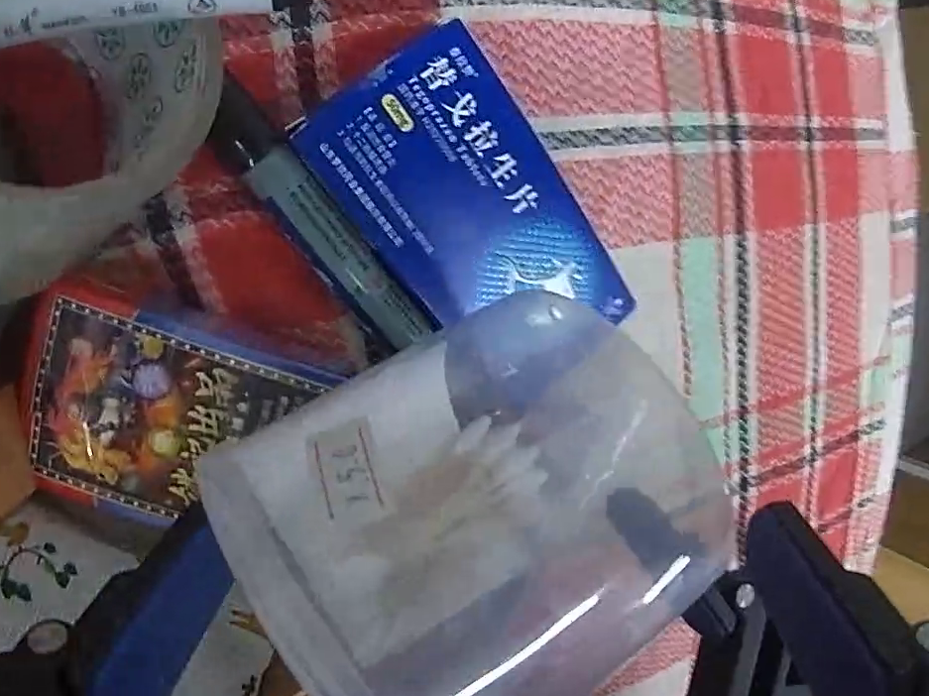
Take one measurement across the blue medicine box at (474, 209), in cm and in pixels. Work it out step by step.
Actual size ≈ 5.5 cm
Opposite edges: (388, 269), (550, 158)
Apparent size = √((550 - 388)² + (269 - 158)²) = 196 px
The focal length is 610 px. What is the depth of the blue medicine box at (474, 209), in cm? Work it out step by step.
Distance = focal length · actual size / apparent size = 610 · 5.5 / 196 = 17.1 cm
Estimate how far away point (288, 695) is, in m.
0.16
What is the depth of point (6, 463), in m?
0.11
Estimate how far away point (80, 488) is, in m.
0.13
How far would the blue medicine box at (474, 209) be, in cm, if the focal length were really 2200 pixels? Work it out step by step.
Distance = focal length · actual size / apparent size = 2200 · 5.5 / 196 = 61.7 cm
